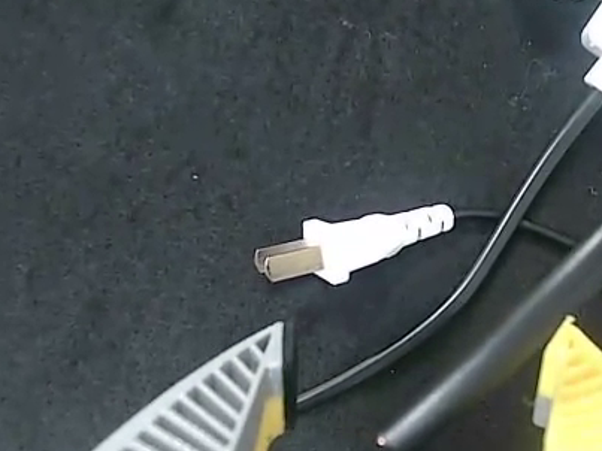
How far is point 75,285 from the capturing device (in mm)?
182

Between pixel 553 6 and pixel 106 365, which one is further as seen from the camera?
pixel 553 6

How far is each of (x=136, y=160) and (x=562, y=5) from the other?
13.1 centimetres

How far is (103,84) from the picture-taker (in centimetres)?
19.4

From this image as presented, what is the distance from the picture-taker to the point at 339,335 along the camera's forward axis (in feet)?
0.588

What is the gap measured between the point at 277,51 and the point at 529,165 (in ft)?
0.258

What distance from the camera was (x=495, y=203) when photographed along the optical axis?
0.187 meters

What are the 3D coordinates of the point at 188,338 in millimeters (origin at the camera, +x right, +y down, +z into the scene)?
(-29, 30, 179)

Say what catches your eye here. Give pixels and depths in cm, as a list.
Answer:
- loose plug [359,244]: 17.0 cm

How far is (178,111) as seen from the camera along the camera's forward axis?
0.192m

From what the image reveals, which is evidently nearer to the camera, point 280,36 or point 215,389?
point 215,389

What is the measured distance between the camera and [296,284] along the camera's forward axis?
7.17 inches

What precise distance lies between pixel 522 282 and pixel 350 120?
65 mm

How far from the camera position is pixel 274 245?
18.4 cm

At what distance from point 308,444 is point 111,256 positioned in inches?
2.83

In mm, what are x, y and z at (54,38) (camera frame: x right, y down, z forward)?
(-70, -53, 197)

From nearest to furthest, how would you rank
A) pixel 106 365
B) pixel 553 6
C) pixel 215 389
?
pixel 215 389 → pixel 106 365 → pixel 553 6

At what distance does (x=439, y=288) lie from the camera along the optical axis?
0.597 feet
